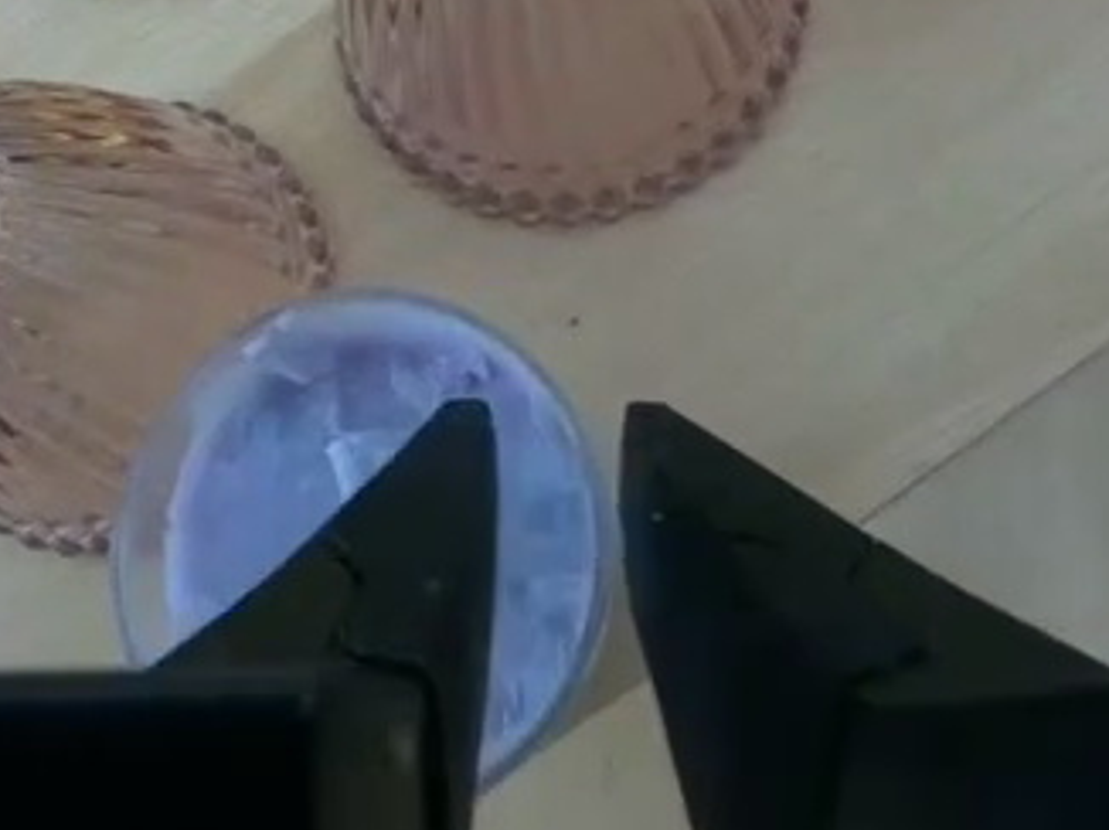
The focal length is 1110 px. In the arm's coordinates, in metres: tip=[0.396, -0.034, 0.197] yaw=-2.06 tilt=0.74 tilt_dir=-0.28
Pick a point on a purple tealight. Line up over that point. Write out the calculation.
Purple tealight: at (318, 392)
Going straight down, the gripper lands at: (576, 475)
Offset right in the image ≈ -0.028 m
Offset up in the image ≈ 0.009 m
Image right, in the arm's axes = (cos(yaw), sin(yaw)) = (cos(-2.06), sin(-2.06)) = (-0.470, -0.883)
Image up, in the arm's axes = (-sin(yaw), cos(yaw)) = (0.883, -0.470)
Move = offset right × image right + offset up × image up = -0.028 × (-0.470, -0.883) + 0.009 × (0.883, -0.470) = (0.021, 0.020) m
Goal = tip + move = (0.396, -0.034) + (0.021, 0.020) = (0.417, -0.014) m
Distance to move = √(0.021² + 0.020²) = 0.029 m
Lined up before the move (within 0.02 m)? 0.029 ≥ 0.02, so no
